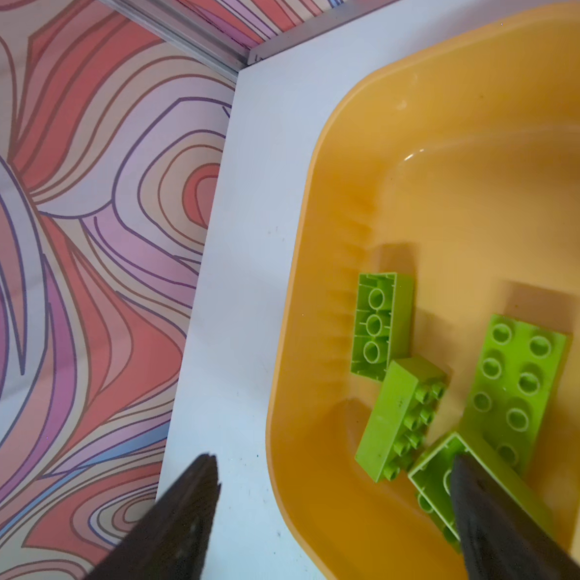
Prompt: The arm sets a ruler down so it separates the lime green lego at (523, 351) from the lime green studded plastic brick at (386, 290). Which side of the ruler is the lime green studded plastic brick at (386, 290) on in the image, left or right?
A. right
B. left
Response: B. left

Prompt: If you stood behind the camera looking the way it points, which hand would be on the side of the lime green lego at (523, 351): left or right?
A. left
B. right
Response: B. right

